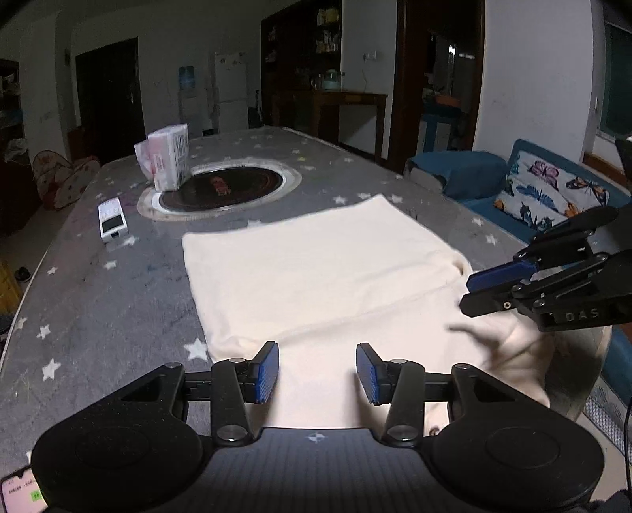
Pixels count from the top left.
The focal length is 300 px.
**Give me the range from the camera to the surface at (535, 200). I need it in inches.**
approximately 44.9 in

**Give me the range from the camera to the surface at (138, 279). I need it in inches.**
approximately 11.1 in

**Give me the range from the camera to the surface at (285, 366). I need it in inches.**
approximately 7.0 in

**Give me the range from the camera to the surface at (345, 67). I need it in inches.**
approximately 97.2 in

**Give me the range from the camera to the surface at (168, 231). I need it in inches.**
approximately 14.6 in

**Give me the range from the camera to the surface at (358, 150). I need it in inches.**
approximately 112.0 in

